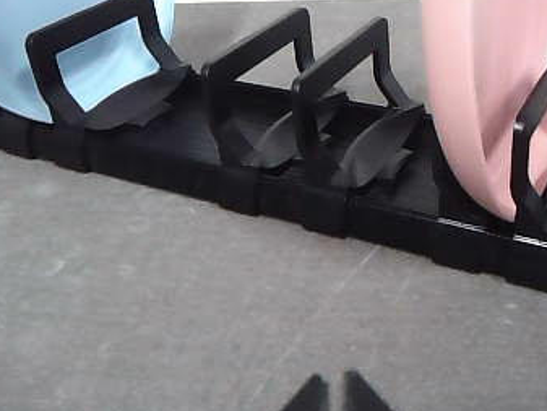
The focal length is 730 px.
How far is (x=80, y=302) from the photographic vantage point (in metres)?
0.342

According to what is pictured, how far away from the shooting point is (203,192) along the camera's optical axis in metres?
0.405

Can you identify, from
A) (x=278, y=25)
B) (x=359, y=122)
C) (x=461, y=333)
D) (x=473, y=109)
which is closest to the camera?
(x=473, y=109)

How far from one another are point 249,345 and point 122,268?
87 mm

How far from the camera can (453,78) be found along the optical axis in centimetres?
26.1

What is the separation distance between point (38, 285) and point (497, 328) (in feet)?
0.697

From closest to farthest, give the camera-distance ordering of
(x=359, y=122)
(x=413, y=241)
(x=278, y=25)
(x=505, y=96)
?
(x=413, y=241) < (x=505, y=96) < (x=278, y=25) < (x=359, y=122)

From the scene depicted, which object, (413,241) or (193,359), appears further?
(413,241)

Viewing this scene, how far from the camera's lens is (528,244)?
0.312m

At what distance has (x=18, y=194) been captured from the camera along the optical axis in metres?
0.431

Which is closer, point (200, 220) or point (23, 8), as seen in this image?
point (200, 220)

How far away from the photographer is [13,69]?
453 mm

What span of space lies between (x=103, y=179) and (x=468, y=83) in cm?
24.9

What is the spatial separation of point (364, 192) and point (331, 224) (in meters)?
0.028

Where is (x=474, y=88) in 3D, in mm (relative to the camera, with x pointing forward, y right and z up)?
(257, 72, 42)

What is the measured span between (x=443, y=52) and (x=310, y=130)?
0.110m

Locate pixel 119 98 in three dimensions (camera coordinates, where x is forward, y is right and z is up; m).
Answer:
(0.478, -0.097, 0.068)

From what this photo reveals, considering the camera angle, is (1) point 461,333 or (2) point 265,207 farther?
(2) point 265,207

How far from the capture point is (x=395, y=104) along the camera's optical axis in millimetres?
429

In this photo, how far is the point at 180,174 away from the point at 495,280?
179 millimetres

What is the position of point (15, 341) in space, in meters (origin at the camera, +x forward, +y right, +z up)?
(0.324, -0.110, -0.058)

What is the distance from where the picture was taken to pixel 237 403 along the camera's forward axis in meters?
0.281

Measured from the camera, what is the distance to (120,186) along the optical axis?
0.431 m
